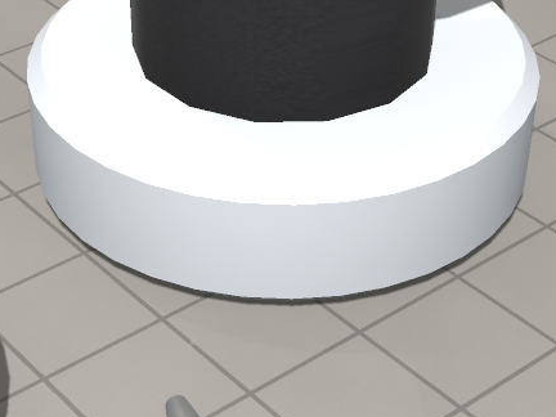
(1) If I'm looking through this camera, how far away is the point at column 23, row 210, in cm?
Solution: 36.6 centimeters
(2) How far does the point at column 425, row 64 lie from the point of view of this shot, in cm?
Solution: 35.3 centimeters
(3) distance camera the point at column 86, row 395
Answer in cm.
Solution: 31.1 centimeters
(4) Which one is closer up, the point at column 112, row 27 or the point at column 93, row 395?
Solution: the point at column 93, row 395
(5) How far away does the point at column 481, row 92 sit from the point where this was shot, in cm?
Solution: 34.9 centimeters
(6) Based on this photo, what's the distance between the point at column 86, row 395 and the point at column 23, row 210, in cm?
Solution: 7.3 centimeters
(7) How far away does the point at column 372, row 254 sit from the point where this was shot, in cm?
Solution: 32.9 centimeters
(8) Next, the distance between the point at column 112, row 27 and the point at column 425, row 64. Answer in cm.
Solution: 8.3 centimeters
